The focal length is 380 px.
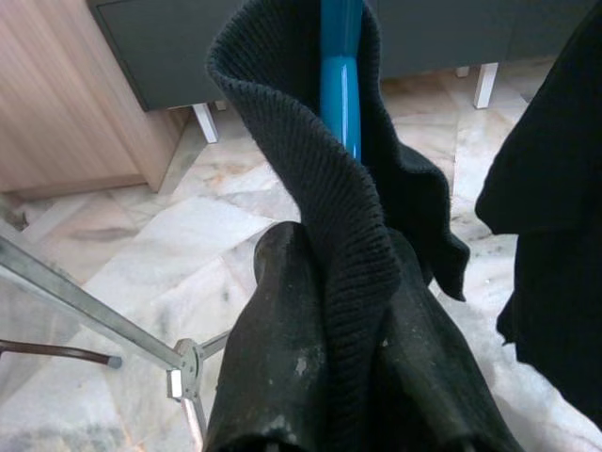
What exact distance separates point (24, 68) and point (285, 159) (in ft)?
3.910

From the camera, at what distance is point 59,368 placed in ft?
2.929

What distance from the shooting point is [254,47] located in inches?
3.16

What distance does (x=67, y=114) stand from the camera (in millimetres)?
1055

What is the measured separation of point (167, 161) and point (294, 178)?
1.393m

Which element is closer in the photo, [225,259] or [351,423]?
[351,423]

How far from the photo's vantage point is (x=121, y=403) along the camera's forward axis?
32.01 inches

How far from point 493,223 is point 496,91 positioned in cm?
113.7

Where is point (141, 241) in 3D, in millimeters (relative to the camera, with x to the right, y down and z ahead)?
(-480, 41, 1139)

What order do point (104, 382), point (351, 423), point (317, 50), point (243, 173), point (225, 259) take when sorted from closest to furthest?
point (351, 423), point (317, 50), point (104, 382), point (225, 259), point (243, 173)

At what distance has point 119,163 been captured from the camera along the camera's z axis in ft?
3.933

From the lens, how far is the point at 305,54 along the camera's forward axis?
90mm

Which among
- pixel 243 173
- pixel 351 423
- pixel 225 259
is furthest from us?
pixel 243 173

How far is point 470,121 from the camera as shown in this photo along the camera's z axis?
1.279 m

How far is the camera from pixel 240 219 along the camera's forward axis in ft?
3.724

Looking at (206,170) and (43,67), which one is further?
(206,170)

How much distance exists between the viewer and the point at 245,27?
77 millimetres

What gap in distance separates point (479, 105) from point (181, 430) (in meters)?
1.316

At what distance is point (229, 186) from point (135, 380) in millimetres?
641

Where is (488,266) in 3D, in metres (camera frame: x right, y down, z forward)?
(0.454, 0.094, 0.906)

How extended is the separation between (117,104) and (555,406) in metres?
1.291

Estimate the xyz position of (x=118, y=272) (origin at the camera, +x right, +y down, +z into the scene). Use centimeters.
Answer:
(-51.5, 12.7, 106.8)
